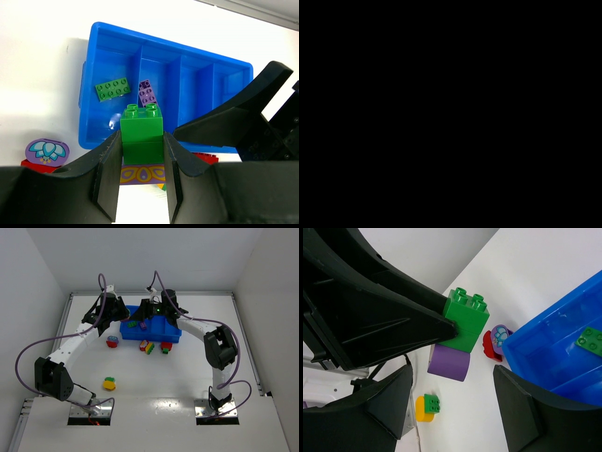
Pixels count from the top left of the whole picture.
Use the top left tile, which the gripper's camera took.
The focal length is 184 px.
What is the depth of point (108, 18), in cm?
37.8
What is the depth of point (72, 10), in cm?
35.2
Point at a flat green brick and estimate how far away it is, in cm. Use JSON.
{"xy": [112, 87], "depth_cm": 35.5}
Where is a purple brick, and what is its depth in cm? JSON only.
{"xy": [148, 92], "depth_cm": 36.5}
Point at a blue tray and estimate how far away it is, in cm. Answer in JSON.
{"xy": [88, 84], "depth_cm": 27.4}
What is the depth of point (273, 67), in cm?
16.7
